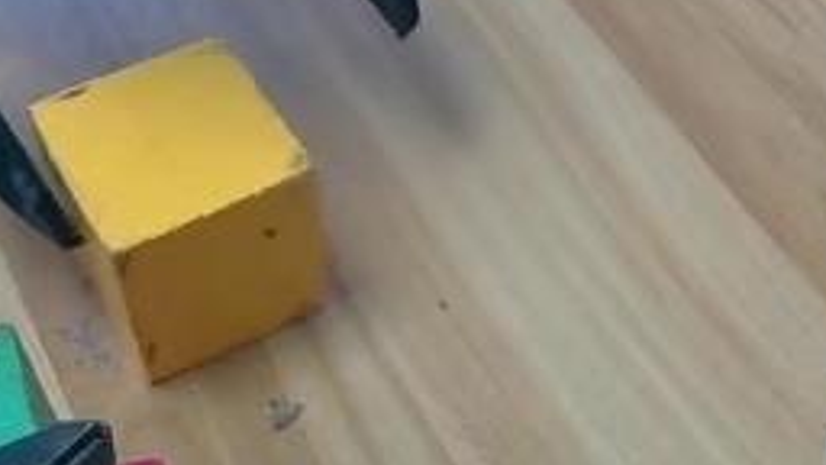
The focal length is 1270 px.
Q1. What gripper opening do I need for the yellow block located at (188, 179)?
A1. ~4.0 centimeters

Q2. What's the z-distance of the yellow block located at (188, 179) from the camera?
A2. ~22.0 centimeters

